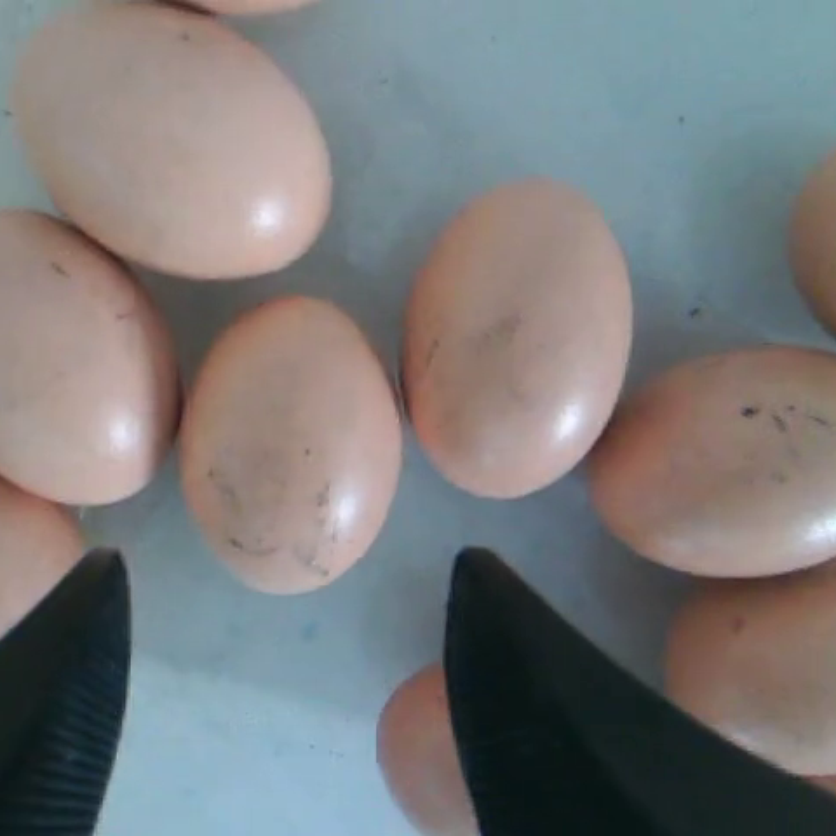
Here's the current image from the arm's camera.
1. From the camera's viewpoint, would 'go right of the neighbour egg at [725, 469]' be a good hint for finding the brown egg at [291, 434]?
no
2. If the neighbour egg at [725, 469] were pushed sideways until it fit snugly against the brown egg at [291, 434], which way would it travel in the photo, right or left?
left
